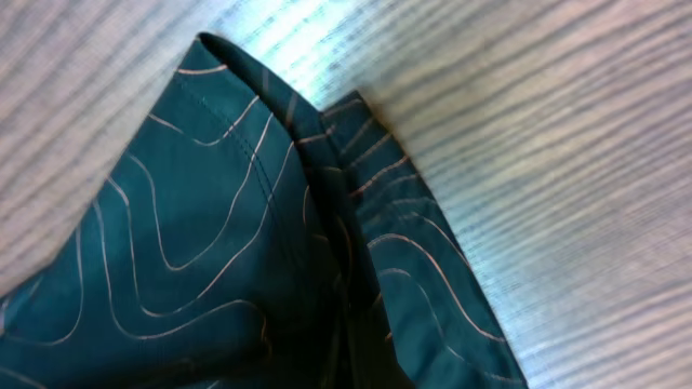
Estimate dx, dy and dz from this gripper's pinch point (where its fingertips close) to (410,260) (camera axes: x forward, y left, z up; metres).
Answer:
(0.077, -0.033, 0.002)

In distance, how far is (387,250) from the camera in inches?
6.70

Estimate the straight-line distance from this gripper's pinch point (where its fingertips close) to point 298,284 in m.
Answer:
0.08

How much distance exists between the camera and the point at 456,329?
0.18 m

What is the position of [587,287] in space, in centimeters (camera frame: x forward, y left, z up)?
(17.7, -12.5, -4.8)

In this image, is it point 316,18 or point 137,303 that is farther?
point 137,303

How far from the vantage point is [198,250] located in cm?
17.0

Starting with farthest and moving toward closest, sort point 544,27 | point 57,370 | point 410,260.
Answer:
1. point 57,370
2. point 410,260
3. point 544,27

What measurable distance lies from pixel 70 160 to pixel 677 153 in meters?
0.28

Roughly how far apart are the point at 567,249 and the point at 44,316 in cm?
27.4

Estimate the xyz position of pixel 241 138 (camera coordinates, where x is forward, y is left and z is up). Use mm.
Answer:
(152, 44, 24)

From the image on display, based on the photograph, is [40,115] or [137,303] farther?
[137,303]

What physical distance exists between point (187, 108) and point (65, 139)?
0.06 metres

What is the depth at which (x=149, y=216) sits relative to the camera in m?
0.17

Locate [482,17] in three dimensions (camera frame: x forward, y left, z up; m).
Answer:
(0.138, -0.056, 0.070)

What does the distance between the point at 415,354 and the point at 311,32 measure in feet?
0.55

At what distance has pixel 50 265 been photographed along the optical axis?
179 millimetres

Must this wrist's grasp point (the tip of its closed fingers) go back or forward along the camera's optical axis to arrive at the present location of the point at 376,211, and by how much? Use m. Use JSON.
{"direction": "forward", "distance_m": 0.068}

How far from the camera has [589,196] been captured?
6.34 inches

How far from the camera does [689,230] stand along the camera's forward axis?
165mm

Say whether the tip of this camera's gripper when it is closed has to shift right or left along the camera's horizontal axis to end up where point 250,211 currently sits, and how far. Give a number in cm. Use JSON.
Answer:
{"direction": "left", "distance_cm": 4.3}

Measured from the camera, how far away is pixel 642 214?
163 millimetres

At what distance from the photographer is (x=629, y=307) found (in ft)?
0.59

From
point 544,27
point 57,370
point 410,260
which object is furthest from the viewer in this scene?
point 57,370

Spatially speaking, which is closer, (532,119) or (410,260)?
(532,119)

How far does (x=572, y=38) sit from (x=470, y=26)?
0.136 feet

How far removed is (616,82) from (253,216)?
0.548ft
